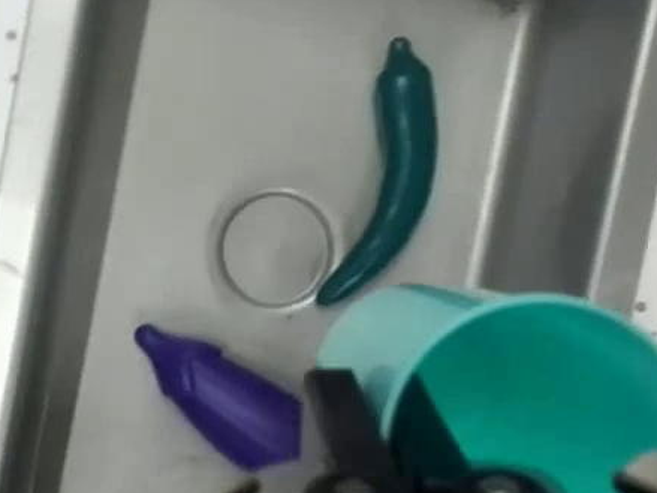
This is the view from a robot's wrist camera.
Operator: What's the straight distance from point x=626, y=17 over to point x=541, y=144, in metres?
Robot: about 0.048 metres
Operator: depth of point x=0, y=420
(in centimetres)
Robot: about 28.2 centimetres
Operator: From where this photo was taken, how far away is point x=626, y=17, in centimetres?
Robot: about 32.8 centimetres
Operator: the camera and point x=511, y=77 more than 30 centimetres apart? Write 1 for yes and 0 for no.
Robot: 1
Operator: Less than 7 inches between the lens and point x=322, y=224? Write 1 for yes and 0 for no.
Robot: 0
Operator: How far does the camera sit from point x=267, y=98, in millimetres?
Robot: about 361 millimetres
